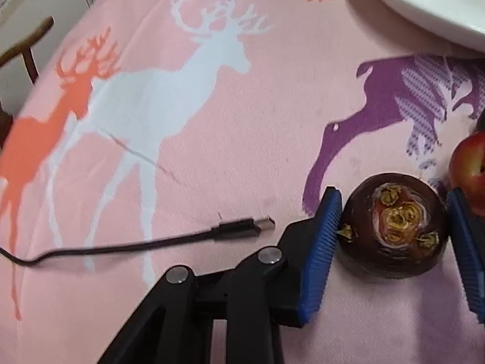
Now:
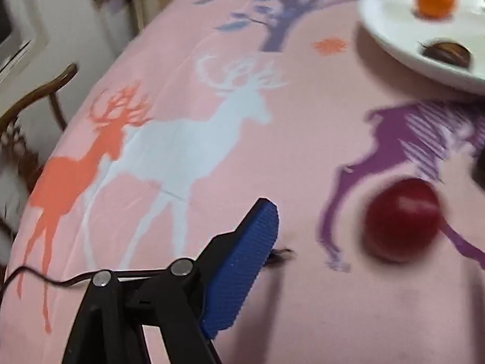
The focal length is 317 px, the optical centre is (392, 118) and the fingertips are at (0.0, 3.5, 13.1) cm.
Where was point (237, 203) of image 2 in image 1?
[211, 164]
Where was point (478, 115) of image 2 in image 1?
[478, 75]
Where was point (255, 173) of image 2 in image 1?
[231, 130]
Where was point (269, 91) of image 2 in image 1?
[249, 37]
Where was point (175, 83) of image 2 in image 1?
[146, 29]
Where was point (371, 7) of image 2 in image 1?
out of view
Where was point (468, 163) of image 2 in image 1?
[467, 126]
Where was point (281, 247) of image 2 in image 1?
[262, 216]
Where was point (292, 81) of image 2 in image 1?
[276, 27]
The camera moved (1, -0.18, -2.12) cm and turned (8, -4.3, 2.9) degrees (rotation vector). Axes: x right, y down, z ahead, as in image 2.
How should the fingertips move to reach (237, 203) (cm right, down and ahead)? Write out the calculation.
Same point in image 1: (211, 164)
Lens distortion: too large to triangulate
Estimated depth ≈ 16.6 cm
Right of the camera ≈ -9.2 cm
Down from the camera ≈ 5.0 cm
Offset = (right, down, depth) - fingertips = (-9.2, 5.0, 16.6) - (0.0, 3.5, 13.1) = (-9.2, 1.5, 3.5) cm
Between the fingers? no
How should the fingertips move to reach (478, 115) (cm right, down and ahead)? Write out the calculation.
Same point in image 1: (478, 75)
Lens distortion: small
With the camera's turn undone = (478, 75) rotated by (-8, 4.3, -2.9) degrees = (502, 114)
Disparity in x = 502 - 478 = 24 px
Pixels from centre = 502 - 392 = 110 px
Depth = (focal length × move right - pixels from centre × move ahead) / disparity = (317 × 1 - 110 × (-2.12)) / 24 = (317 - (-233.2)) / 24 = 550.2 / 24 = 22.9 cm
Right of the camera = (x - centre x) × depth / focal length = (478 - 392) × 22.9 / 317 = 6.2 cm
Down from the camera = (y - centre y) × depth / focal length = (115 - 118) × 22.9 / 317 = -0.2 cm
Offset = (right, down, depth) - fingertips = (6.2, -0.2, 22.9) - (0.0, 3.5, 13.1) = (6.2, -3.7, 9.8) cm
Between the fingers? no
